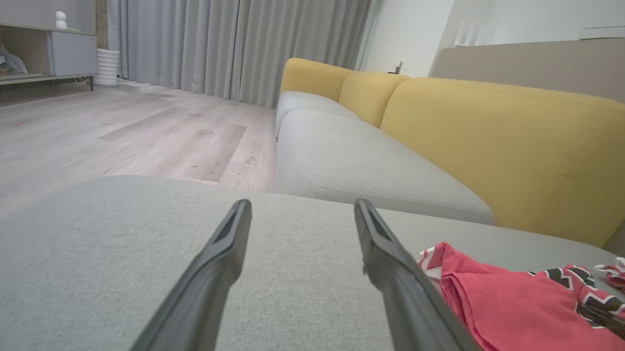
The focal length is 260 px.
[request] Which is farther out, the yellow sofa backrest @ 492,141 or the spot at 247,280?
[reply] The yellow sofa backrest @ 492,141
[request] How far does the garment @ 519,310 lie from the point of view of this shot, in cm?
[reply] ~21.0 centimeters
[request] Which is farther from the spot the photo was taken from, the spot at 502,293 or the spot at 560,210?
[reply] The spot at 560,210
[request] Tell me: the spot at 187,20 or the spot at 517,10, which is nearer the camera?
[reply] The spot at 517,10
